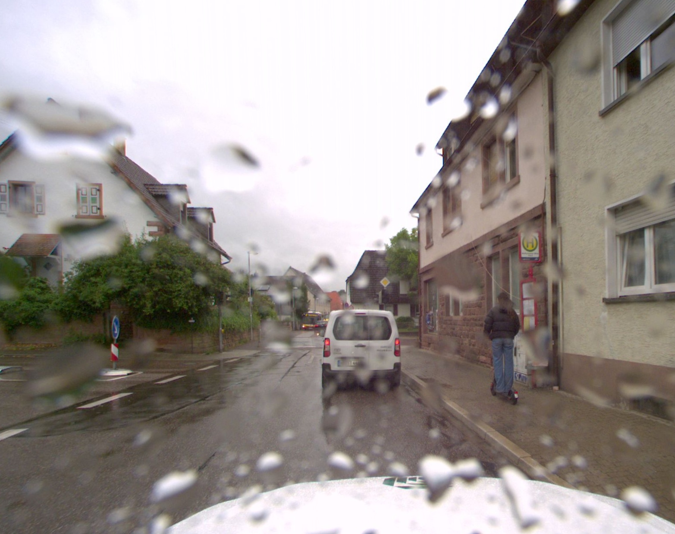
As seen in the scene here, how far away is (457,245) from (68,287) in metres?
15.7

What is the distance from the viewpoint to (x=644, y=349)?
497cm

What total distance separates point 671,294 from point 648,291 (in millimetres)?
674

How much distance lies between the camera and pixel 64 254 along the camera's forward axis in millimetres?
22648

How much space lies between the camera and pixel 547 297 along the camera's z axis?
7.69 meters

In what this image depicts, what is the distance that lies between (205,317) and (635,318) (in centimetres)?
1898

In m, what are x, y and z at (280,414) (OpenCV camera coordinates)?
(-0.88, 2.38, 6.88)

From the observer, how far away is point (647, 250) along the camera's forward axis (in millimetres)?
5288

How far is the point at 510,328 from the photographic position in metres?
6.55

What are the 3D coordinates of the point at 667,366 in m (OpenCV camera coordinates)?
(4.19, 1.21, 4.55)

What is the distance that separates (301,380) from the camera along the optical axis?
10.8 meters

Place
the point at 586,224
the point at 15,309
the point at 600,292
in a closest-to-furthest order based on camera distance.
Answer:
the point at 600,292
the point at 586,224
the point at 15,309

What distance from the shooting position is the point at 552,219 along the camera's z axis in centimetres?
736

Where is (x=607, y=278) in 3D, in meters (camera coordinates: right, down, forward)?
(4.21, 0.15, 5.90)

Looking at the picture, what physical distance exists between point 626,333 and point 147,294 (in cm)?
1740

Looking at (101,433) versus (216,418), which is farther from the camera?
(101,433)

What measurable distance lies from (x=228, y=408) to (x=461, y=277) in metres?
9.29

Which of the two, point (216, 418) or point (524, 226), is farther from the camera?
point (524, 226)

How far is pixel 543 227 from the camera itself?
7.97 m

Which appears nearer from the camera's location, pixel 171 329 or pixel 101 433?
pixel 101 433

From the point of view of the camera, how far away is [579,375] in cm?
642

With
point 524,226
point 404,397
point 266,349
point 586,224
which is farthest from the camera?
point 266,349

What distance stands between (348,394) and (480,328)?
4874 mm
